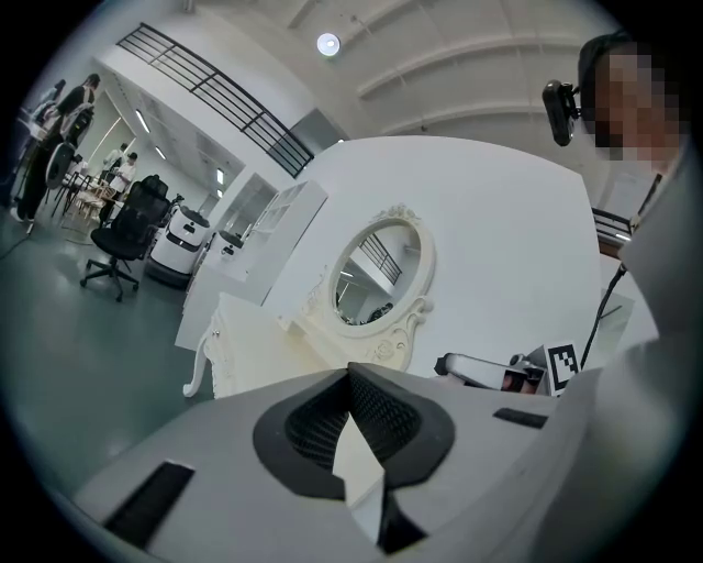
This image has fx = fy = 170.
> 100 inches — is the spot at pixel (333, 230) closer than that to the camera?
Yep.
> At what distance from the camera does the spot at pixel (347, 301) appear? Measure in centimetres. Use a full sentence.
The spot at pixel (347, 301) has a depth from the camera of 83.7 centimetres.
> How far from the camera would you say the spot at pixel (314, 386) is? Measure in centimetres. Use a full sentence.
The distance from the camera to the spot at pixel (314, 386) is 8.2 centimetres.
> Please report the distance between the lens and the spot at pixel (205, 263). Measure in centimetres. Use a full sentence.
From the viewpoint of this photo, the spot at pixel (205, 263) is 109.8 centimetres away.
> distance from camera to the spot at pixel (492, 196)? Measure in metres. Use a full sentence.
In this image, the depth of the spot at pixel (492, 196) is roughly 0.594 metres.
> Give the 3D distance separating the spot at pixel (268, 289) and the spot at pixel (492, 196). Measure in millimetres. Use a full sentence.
The segment joining the spot at pixel (268, 289) and the spot at pixel (492, 196) has a length of 1730 millimetres.
